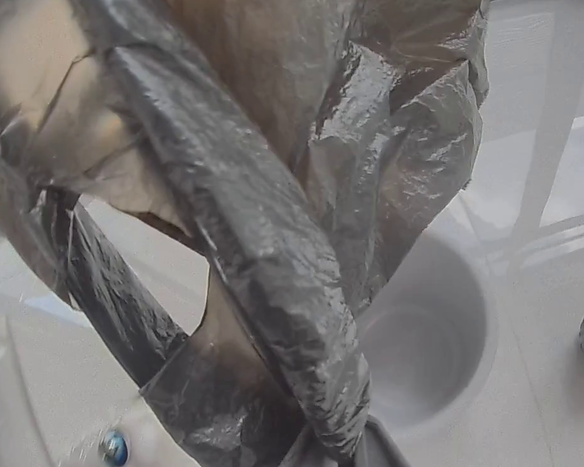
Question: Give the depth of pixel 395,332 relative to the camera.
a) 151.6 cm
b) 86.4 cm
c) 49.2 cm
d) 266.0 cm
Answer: c)

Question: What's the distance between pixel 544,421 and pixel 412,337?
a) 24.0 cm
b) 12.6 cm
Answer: a)

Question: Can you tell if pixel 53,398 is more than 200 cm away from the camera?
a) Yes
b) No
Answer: b)

